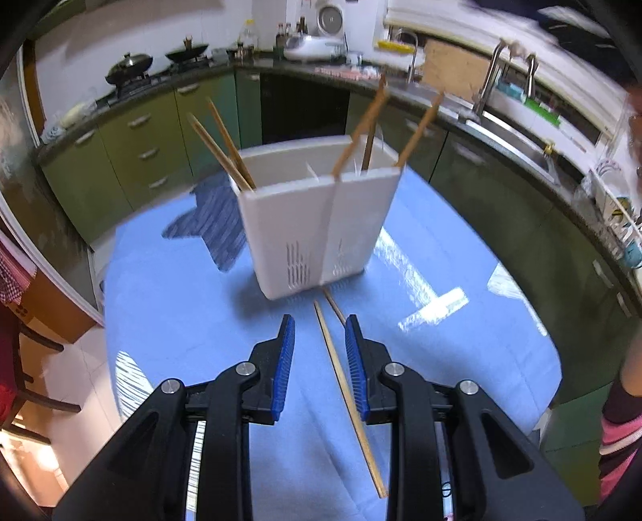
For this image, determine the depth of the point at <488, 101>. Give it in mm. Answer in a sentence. I'd estimate 784 mm.
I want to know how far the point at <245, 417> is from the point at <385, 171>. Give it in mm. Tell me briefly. roughly 188 mm
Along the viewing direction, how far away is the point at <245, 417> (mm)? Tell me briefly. Approximately 62 mm.
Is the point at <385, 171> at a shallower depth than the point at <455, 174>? yes
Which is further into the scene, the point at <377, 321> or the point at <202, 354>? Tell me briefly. the point at <377, 321>
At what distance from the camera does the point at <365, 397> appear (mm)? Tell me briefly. 67 mm from the camera.
